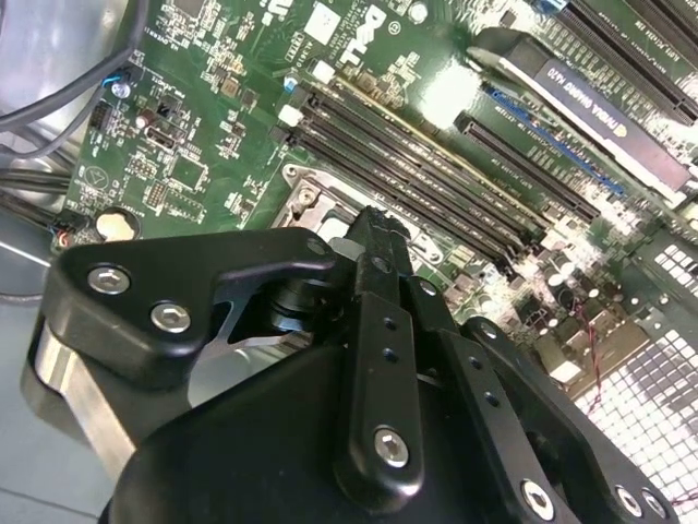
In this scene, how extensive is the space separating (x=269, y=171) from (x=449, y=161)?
92 millimetres

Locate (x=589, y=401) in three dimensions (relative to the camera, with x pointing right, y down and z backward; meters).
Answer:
(0.142, 0.083, -0.251)

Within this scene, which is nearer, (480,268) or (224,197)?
(224,197)

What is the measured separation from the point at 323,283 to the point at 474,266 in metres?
0.166

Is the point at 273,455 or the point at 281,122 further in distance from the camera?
the point at 281,122

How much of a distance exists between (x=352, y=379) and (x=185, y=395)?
0.028 metres

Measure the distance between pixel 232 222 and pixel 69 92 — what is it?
96 millimetres

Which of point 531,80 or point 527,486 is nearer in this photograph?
point 527,486

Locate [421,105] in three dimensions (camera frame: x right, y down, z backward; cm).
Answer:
(3.5, -7.4, -20.5)

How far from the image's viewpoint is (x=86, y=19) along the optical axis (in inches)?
7.80

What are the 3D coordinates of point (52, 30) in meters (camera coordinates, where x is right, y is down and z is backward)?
(-0.138, -0.108, -0.201)

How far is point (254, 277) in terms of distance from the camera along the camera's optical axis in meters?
0.093

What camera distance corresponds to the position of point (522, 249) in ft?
0.790

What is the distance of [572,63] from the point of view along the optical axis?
0.640 feet

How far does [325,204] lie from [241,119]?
0.058 meters

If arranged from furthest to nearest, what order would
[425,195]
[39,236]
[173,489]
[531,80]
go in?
[39,236], [425,195], [531,80], [173,489]

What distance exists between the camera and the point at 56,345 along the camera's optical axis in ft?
0.227

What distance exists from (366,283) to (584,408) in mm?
211

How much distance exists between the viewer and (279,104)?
0.205 metres

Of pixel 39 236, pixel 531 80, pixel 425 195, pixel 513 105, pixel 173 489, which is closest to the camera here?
pixel 173 489

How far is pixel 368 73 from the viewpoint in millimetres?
198

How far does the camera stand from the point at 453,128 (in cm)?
21.1

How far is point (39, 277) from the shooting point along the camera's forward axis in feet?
0.773
